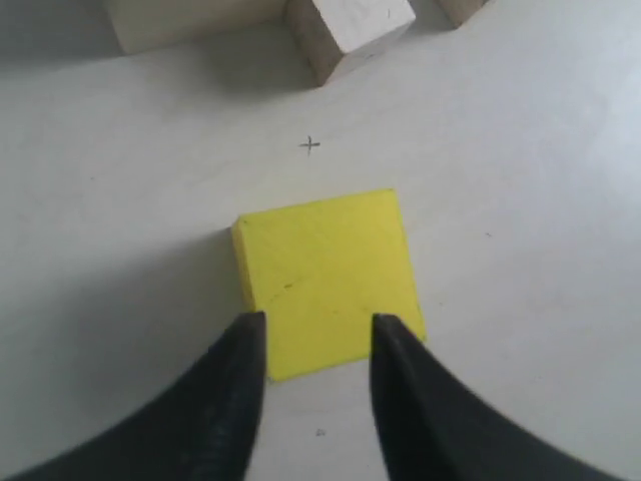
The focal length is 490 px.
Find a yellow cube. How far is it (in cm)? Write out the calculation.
Position in the image: (326, 265)
Edge pixels: (311, 202), (345, 361)
Size in pixels = √((345 - 311)² + (361 - 202)²) = 163 px
Actual size ≈ 5.8 cm
Depth = focal length × actual size / size in pixels = 490 × 5.8 / 163 = 17.4 cm
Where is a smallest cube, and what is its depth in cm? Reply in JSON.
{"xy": [339, 34], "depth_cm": 21.1}
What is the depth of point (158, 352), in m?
0.093
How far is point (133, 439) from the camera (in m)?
0.078
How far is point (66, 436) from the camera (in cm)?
6.7
